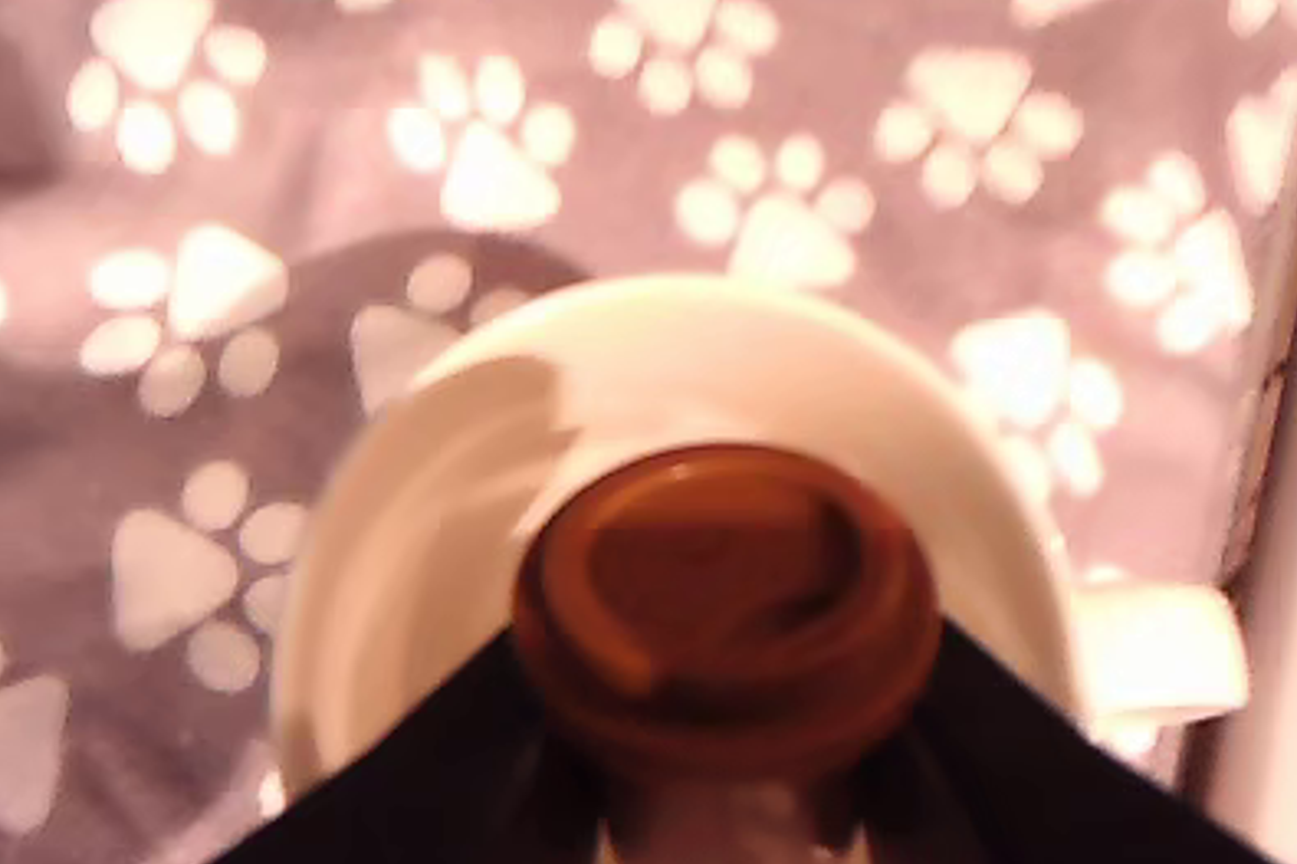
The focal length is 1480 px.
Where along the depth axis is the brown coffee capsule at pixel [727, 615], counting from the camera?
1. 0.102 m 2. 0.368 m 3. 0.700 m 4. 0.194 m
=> 1
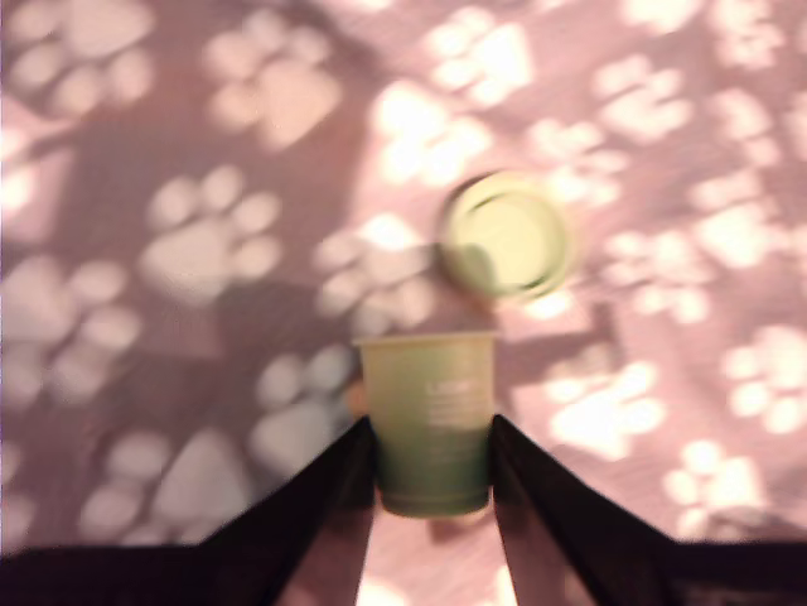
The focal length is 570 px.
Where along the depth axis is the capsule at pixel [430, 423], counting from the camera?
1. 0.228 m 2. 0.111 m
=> 2
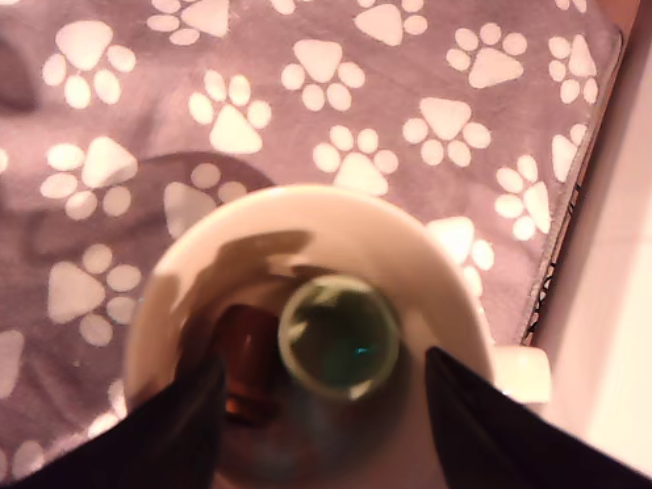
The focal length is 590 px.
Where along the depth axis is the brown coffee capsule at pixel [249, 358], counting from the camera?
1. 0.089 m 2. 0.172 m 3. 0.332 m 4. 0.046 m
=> 2
